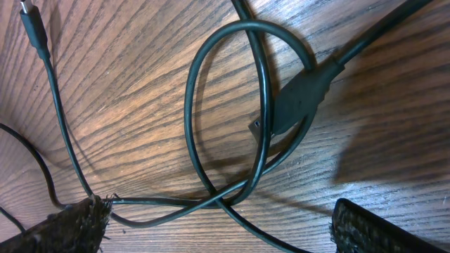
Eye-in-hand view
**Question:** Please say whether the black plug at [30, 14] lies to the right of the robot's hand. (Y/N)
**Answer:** N

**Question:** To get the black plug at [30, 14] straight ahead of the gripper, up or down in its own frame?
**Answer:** up

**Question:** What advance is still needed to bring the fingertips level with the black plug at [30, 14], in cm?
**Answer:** 7.6 centimetres

